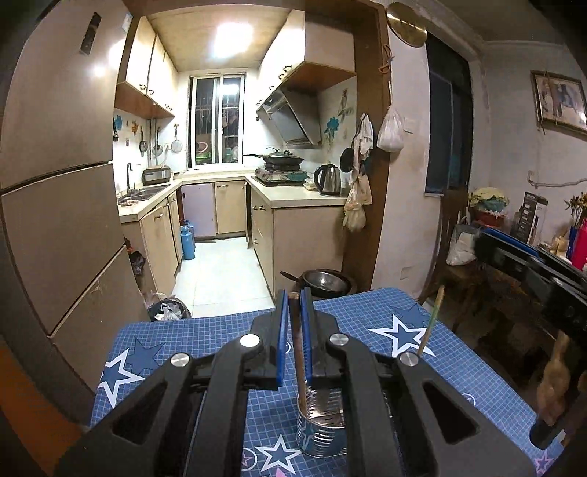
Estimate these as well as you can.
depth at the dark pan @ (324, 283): 1.5 m
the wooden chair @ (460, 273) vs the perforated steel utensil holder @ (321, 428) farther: The wooden chair
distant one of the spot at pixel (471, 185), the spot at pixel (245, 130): The spot at pixel (245, 130)
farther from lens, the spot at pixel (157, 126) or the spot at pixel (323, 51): The spot at pixel (157, 126)
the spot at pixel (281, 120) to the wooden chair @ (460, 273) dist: 2.2 m
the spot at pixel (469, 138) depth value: 1.4 m
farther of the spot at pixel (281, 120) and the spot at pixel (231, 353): The spot at pixel (281, 120)
